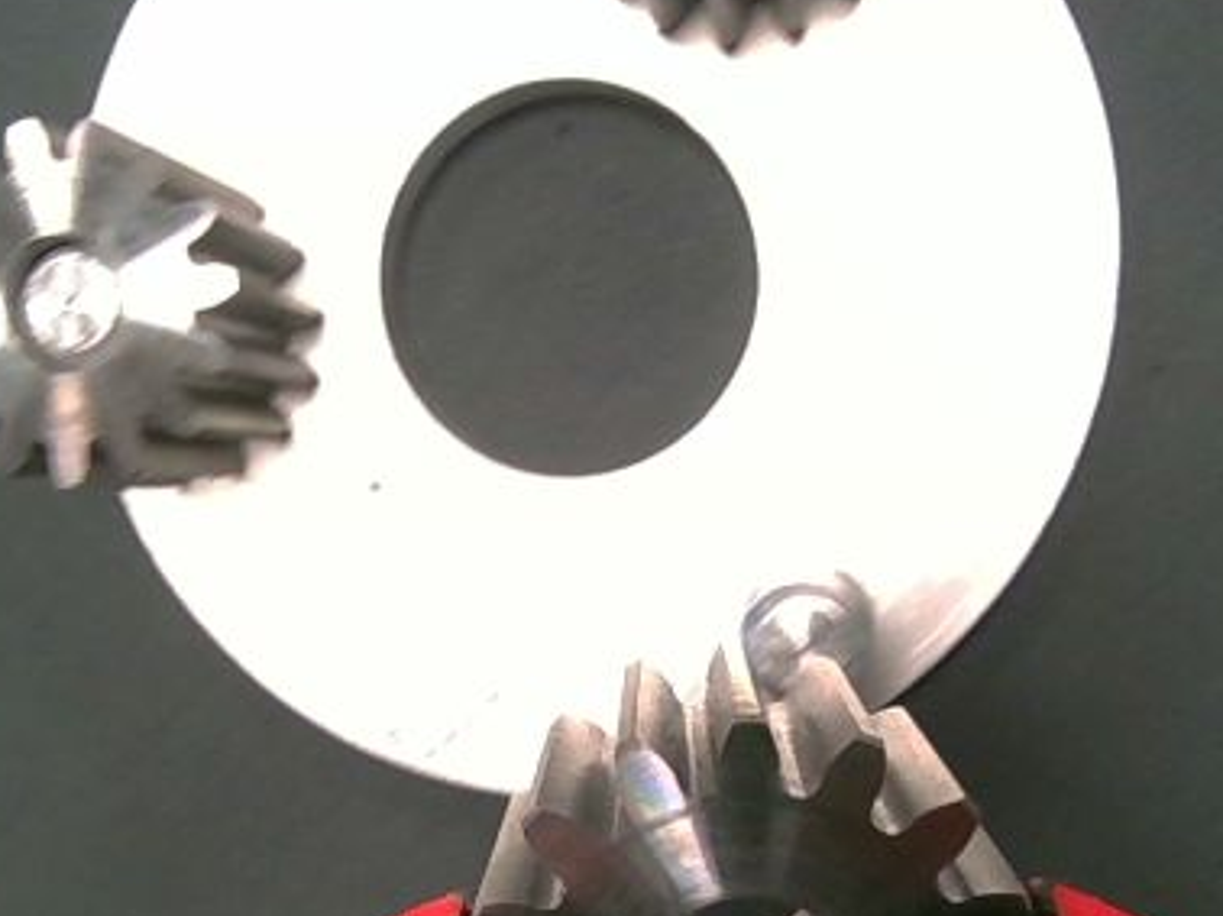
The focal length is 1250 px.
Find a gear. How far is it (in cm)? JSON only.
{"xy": [121, 331], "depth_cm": 13.9}
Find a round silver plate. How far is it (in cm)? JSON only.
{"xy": [438, 600], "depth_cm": 16.4}
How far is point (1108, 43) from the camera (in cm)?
15.2
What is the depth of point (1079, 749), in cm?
16.3
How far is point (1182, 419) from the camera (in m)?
0.16
